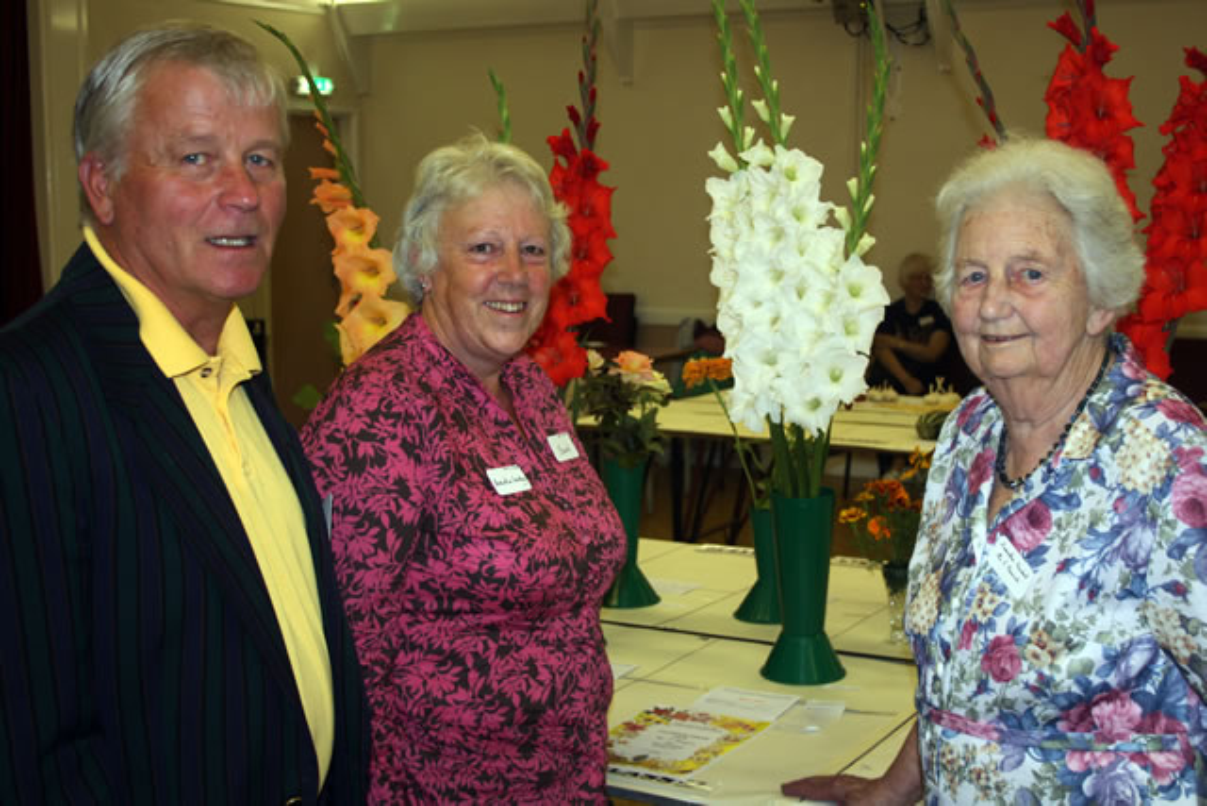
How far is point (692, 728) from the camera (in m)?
2.229
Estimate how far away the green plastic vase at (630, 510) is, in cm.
303.1
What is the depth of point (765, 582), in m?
2.859
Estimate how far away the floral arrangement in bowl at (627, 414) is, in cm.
309.4
